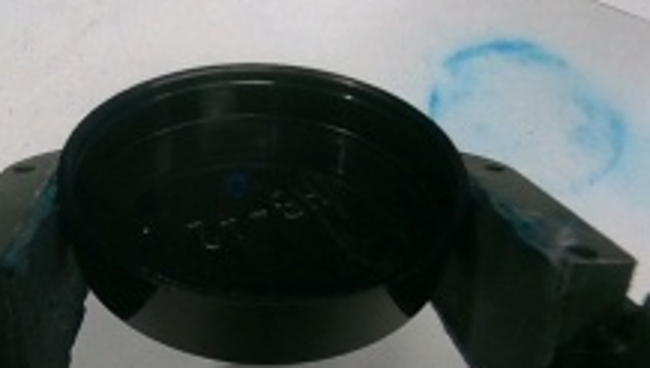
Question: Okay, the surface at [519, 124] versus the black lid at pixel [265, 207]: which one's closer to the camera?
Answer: black lid at pixel [265, 207]

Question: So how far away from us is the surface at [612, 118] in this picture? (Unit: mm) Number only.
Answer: 173

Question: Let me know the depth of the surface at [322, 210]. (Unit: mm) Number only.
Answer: 96

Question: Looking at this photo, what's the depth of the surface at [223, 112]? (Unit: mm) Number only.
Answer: 98

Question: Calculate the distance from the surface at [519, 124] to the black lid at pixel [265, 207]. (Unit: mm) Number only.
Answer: 95

